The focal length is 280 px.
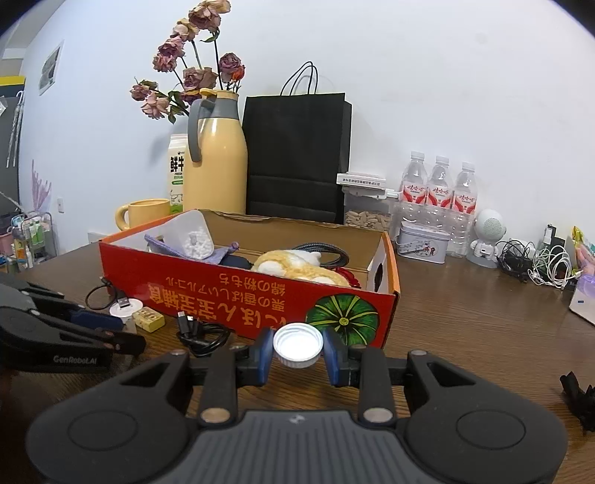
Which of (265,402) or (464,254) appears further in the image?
(464,254)

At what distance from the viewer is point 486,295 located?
1.270ft

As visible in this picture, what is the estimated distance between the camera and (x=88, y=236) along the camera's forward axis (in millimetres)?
1115

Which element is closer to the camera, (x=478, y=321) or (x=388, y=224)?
(x=478, y=321)

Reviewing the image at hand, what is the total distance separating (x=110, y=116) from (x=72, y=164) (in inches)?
17.52

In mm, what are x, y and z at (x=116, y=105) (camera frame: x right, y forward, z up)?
(-757, 817, 684)

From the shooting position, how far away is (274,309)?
8.96 inches

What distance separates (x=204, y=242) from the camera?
336 millimetres

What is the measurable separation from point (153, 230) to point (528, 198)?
2.696 feet

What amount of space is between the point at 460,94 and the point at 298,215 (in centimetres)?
51.6

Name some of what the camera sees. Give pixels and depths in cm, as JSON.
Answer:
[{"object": "white bottle cap", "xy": [298, 344], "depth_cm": 12.9}, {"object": "white speaker", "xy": [487, 241], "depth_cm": 53.6}]

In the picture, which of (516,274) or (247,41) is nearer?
(516,274)

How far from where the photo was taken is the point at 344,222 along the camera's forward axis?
573 mm

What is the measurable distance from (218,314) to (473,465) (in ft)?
0.780

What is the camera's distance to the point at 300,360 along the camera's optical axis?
0.123 metres

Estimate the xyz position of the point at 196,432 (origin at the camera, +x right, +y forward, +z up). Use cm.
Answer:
(-2.2, 5.0, -3.6)

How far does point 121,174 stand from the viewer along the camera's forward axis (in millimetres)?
911

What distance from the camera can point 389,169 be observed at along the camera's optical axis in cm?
61.9
